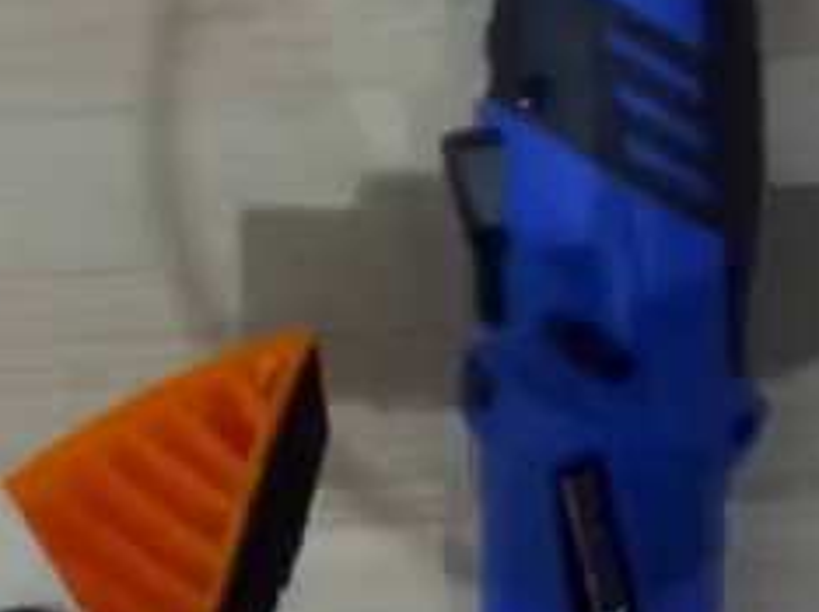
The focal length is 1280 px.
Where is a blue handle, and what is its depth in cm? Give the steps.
Location: (607, 166)
Edge pixels: (481, 325), (743, 325)
Apparent size = 743 - 481 = 262 px
Actual size ≈ 4.6 cm
Distance from the camera = focal length · actual size / apparent size = 1280 · 4.6 / 262 = 22.5 cm
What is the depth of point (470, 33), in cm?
24.0
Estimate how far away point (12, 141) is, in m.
0.246
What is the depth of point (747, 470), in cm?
26.8
